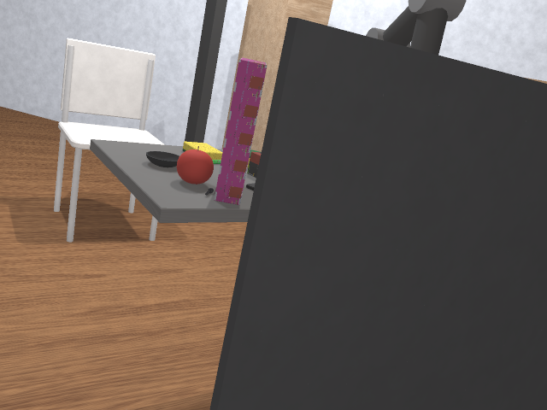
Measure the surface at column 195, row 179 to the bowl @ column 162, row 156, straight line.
Roughly 206 mm in a straight line.
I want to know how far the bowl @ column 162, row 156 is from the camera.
Around 1303 mm.
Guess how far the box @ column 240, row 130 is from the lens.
Roughly 1041 mm.
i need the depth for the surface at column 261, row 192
It's roughly 665 mm from the lens.
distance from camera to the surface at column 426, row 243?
Its depth is about 885 mm.
